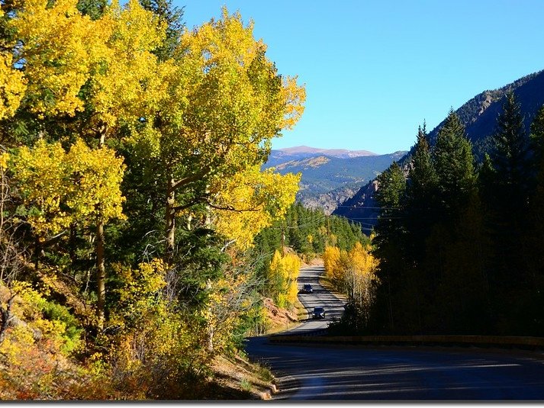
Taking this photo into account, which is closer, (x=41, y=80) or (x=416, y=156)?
(x=41, y=80)

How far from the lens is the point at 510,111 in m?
41.7

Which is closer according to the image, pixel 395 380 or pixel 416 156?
pixel 395 380

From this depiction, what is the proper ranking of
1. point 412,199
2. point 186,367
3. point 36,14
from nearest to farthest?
point 36,14 < point 186,367 < point 412,199

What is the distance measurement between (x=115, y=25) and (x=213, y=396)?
1002 cm

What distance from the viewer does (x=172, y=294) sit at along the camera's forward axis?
575 inches

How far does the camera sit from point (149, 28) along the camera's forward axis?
52.0 ft

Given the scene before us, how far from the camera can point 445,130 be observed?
52.3m

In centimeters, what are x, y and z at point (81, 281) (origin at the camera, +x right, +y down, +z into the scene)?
(-669, 270, 1958)

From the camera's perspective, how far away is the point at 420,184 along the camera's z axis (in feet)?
160

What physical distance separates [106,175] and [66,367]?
477 centimetres

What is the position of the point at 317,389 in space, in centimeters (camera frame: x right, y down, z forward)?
(132, 544, 1645)

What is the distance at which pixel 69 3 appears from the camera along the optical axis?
12.3 m

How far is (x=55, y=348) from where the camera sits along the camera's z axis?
537 inches

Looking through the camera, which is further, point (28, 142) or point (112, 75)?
point (28, 142)

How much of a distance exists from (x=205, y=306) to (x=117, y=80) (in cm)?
713

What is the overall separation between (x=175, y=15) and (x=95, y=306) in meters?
17.2

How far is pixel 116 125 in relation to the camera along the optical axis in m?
15.5

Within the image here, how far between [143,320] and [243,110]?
5709mm

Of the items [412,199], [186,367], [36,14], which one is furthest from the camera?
[412,199]

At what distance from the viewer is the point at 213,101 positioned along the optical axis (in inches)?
552

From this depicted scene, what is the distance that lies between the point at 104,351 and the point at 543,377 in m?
10.8

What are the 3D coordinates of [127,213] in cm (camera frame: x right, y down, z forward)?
(-458, 31, 1765)
